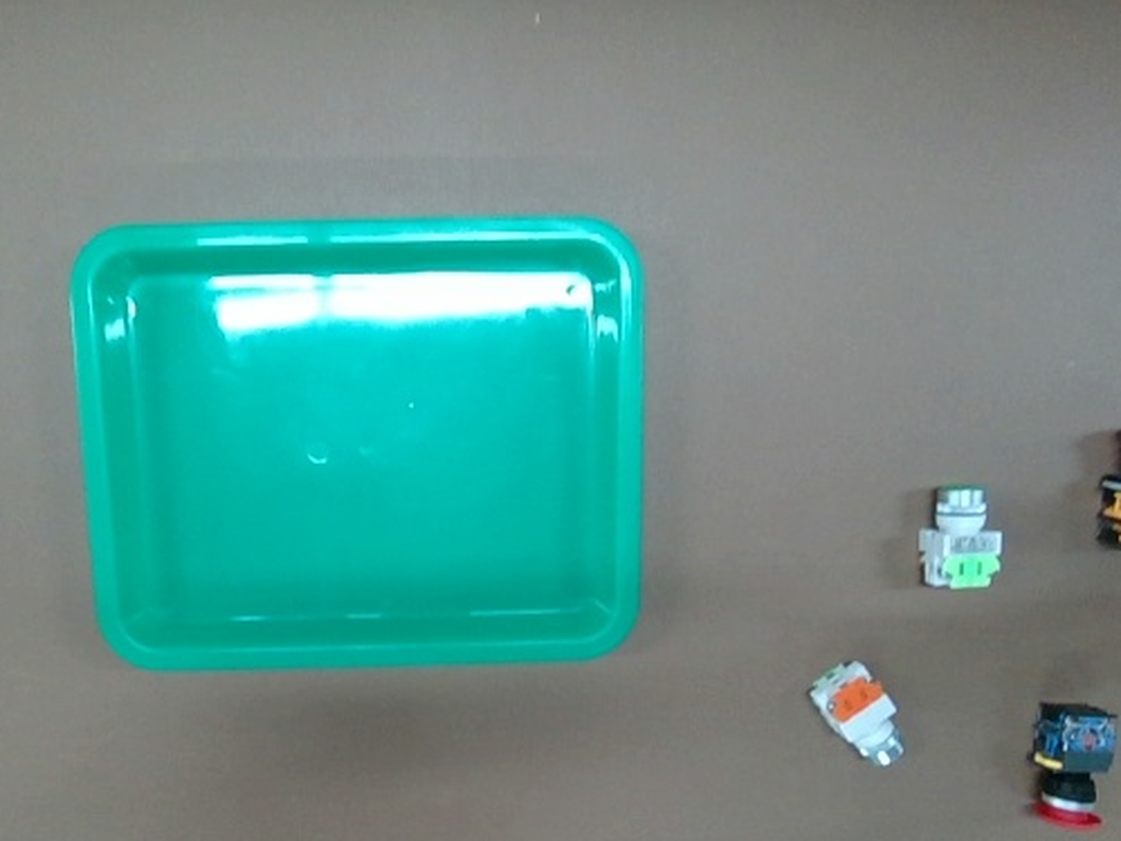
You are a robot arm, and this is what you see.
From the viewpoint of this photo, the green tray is 51.1 centimetres away.
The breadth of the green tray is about 33.1 centimetres.
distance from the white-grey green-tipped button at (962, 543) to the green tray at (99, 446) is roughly 52.8 centimetres
